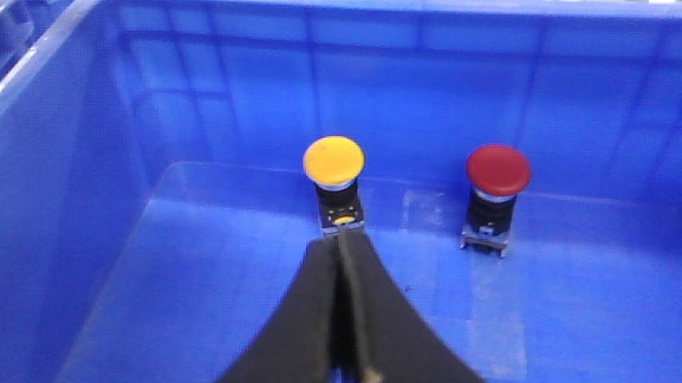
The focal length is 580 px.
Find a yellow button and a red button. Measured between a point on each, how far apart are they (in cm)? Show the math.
Yellow button: at (333, 161), depth ≈ 35.3 cm
Red button: at (499, 169), depth ≈ 34.2 cm
Gap across the image ≈ 9.8 cm
Depth gap = 35.3 − 34.2 = 1.1 cm
Total distance = √(gap across the image² + depth gap²) = √(9.8² + 1.1²) = 9.9 cm
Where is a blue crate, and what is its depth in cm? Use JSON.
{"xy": [128, 240], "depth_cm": 40.6}
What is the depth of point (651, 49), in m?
0.32
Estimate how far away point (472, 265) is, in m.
0.38
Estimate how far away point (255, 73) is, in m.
0.38
